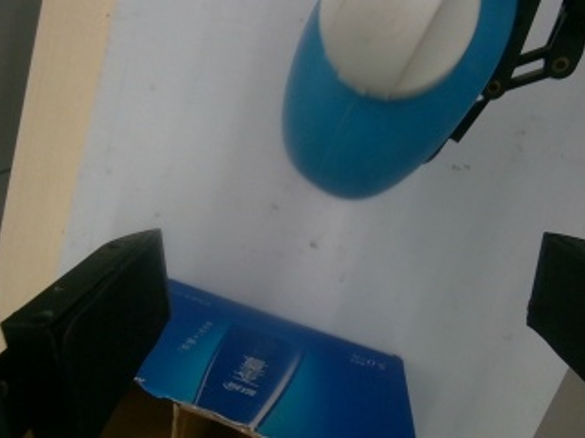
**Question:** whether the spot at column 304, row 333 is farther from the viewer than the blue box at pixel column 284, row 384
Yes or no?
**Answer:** yes

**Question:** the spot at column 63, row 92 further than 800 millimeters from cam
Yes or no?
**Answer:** no

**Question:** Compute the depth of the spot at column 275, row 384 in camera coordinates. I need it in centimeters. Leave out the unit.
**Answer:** 28

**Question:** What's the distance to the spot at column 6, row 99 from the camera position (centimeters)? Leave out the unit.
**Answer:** 122

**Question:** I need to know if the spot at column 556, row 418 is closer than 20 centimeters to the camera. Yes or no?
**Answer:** no

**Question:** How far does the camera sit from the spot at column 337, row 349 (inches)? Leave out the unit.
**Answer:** 14

